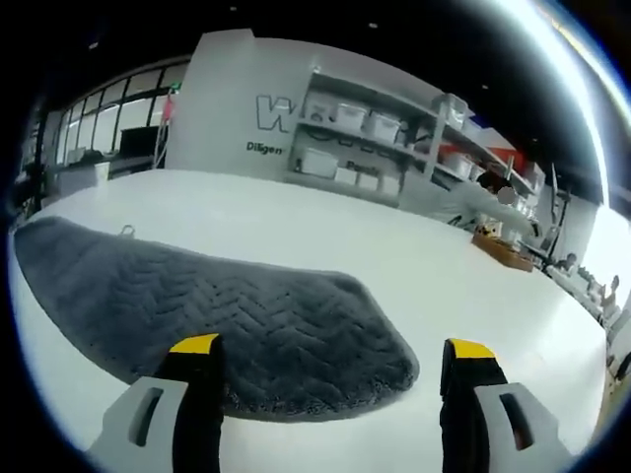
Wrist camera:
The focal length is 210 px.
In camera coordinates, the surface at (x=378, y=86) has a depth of 205.5 centimeters.
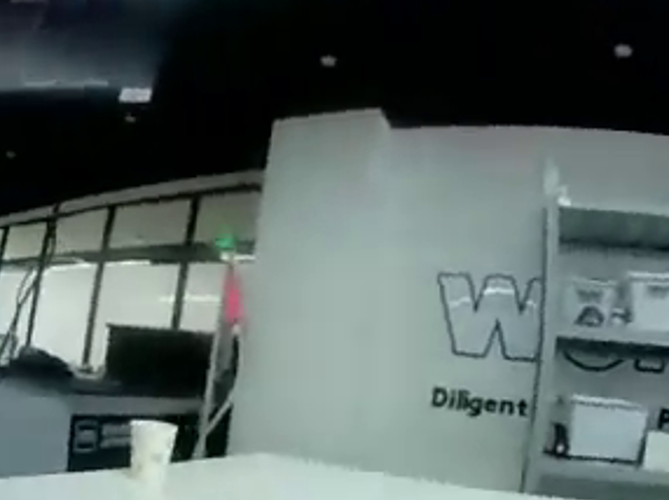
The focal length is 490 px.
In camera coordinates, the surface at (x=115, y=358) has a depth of 341.7 centimeters.
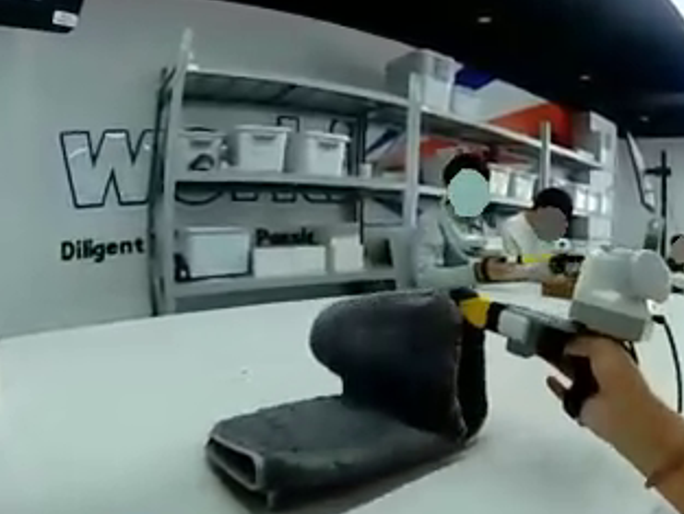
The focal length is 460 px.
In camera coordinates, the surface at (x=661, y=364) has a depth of 63.0 centimeters.
